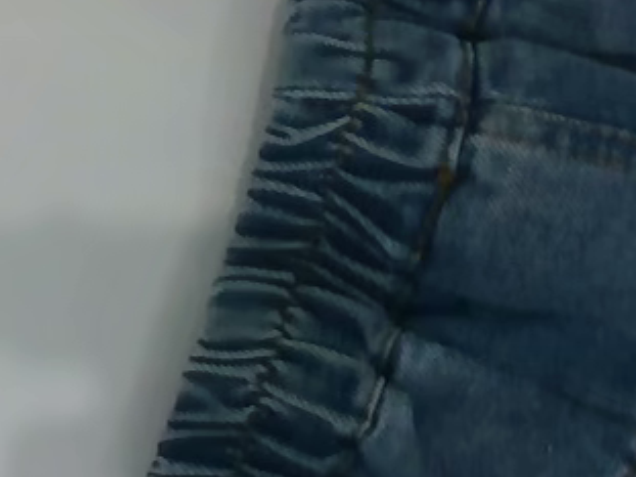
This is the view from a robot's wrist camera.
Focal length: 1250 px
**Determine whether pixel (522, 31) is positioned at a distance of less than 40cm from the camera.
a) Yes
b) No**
a

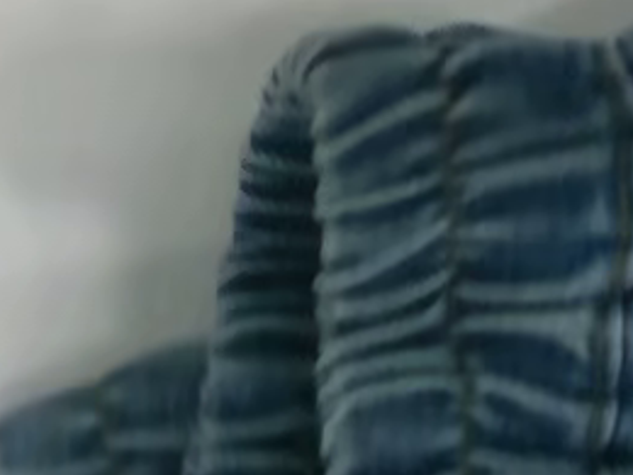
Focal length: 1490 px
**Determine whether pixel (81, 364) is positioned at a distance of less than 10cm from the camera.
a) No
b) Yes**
a

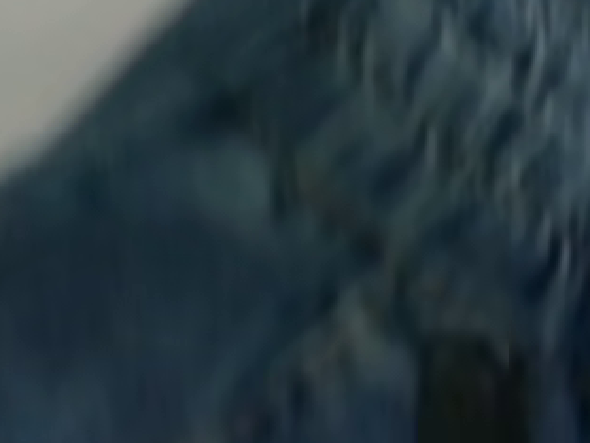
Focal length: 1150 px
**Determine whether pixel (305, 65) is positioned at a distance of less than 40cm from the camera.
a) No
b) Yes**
b

